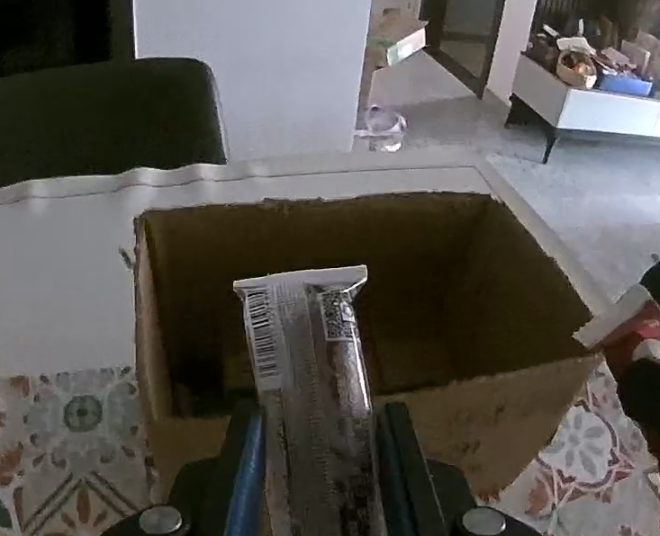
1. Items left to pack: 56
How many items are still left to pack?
56 items
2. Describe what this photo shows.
A gripper holds a long, narrow packet with printed labels in front of an open cardboard box on a covered table. A dark chair stands behind the table on the left. In the background there is a pale floor, a doorway and a low white cabinet with assorted items piled on top.
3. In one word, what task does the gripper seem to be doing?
Packing
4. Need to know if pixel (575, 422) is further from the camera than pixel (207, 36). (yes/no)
No
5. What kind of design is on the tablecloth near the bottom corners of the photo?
It has a floral, tile-like pattern.
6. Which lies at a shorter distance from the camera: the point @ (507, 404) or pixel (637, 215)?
The point @ (507, 404)
